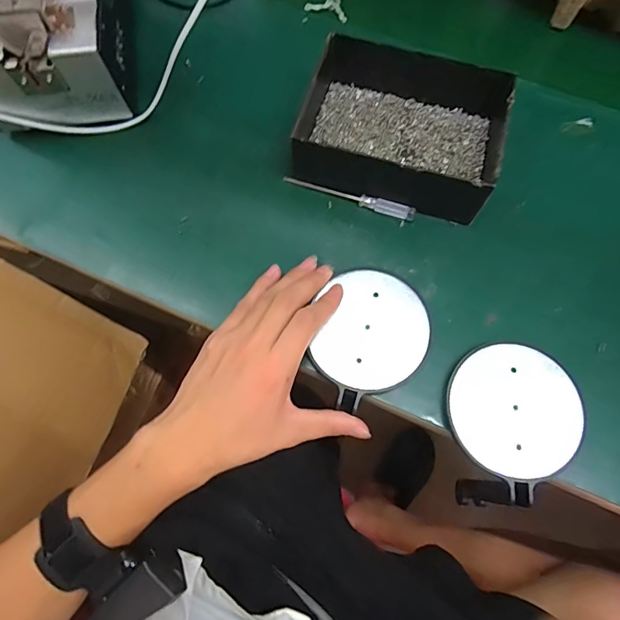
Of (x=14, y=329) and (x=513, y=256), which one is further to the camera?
(x=513, y=256)

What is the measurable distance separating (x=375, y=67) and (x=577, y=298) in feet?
0.946

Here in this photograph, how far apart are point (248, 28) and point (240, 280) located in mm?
270

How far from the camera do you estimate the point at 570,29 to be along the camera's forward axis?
1.495 feet

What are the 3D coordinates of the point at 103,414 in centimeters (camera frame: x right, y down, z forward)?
(-18.9, 9.6, 39.9)

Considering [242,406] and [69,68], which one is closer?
[242,406]

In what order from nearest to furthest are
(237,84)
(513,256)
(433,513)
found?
(513,256)
(237,84)
(433,513)

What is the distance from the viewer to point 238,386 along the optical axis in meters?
0.293

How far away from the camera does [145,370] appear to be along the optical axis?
0.457m

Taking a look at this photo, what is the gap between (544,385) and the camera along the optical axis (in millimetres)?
325

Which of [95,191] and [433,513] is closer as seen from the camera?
[95,191]

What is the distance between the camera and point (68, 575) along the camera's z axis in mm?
272

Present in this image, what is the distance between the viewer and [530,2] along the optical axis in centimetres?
46.0

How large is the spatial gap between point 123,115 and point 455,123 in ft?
0.985

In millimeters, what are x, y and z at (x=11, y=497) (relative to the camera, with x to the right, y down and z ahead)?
(-232, 146, 339)

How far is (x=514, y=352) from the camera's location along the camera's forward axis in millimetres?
332

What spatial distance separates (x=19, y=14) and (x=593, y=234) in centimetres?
48.0

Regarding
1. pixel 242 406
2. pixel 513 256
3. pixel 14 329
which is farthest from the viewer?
pixel 513 256

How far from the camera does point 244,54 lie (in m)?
0.426

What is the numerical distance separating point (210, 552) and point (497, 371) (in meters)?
0.312

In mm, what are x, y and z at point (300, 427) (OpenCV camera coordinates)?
(-7, 85, 314)

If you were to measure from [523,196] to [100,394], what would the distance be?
0.418 m

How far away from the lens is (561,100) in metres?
0.414
